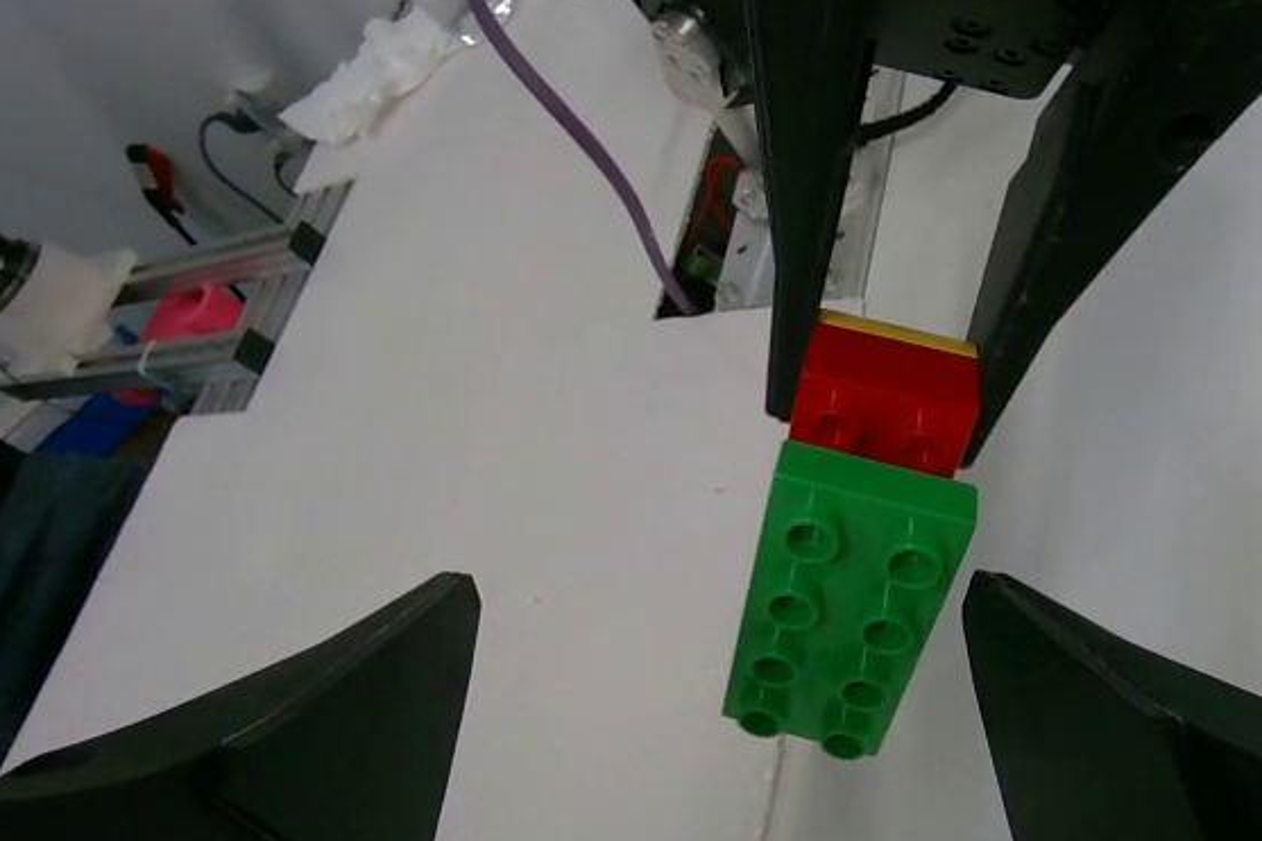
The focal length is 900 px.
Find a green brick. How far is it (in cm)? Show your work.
Position in the image: (862, 542)
Edge pixels: (750, 582), (930, 627)
Apparent size = √((930 - 750)² + (627 - 582)²) = 186 px
True size ≈ 3.0 cm
Depth = focal length × true size / apparent size = 900 × 3.0 / 186 = 14.5 cm
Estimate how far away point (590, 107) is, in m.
0.656
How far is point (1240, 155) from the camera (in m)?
0.396
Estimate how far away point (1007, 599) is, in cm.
13.1
